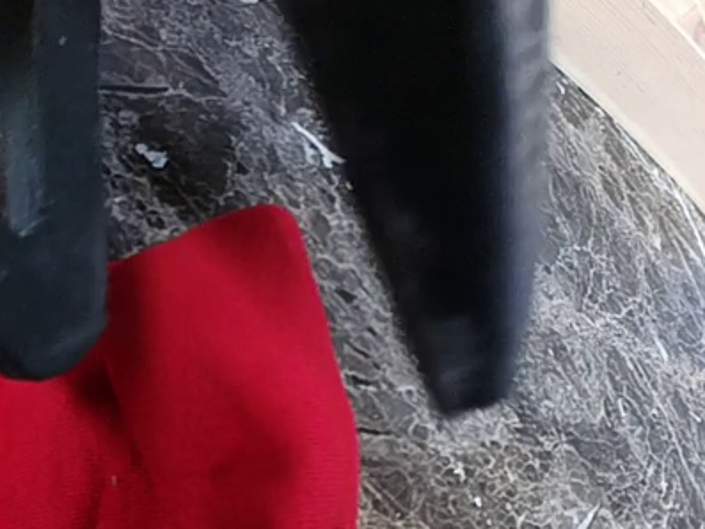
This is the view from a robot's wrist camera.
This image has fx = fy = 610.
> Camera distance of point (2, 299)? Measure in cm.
5.6 cm.
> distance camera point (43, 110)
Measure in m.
0.063 m.
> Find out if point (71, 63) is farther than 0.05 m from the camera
Yes.
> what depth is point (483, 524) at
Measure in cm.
13.3 cm.
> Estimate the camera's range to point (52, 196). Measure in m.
0.063 m.
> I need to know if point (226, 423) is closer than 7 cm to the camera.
No.
